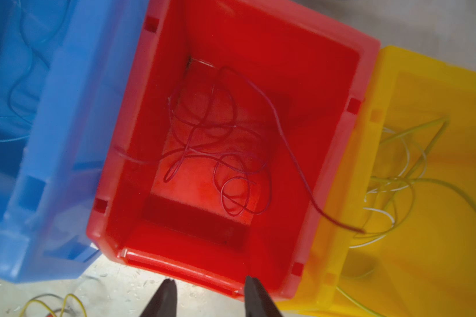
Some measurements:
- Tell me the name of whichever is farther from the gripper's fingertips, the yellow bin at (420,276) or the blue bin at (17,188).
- The yellow bin
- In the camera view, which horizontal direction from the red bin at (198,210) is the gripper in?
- Right
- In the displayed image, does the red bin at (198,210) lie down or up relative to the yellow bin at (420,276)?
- Up
